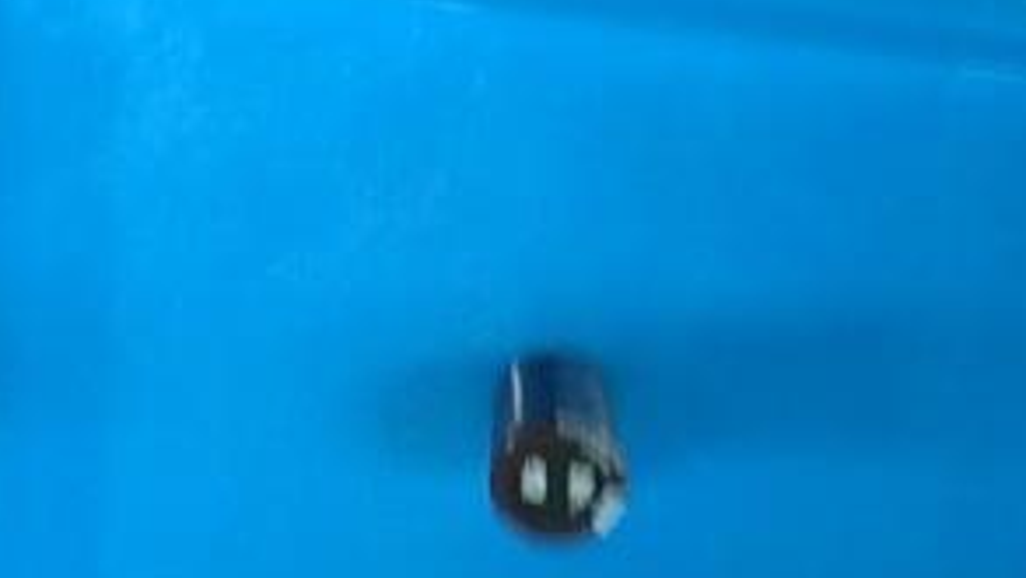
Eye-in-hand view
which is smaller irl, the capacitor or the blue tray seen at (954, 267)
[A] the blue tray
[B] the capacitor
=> [B]
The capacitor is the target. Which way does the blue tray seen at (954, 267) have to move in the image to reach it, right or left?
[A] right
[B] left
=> [B]
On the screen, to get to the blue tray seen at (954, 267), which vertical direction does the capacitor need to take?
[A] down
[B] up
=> [B]
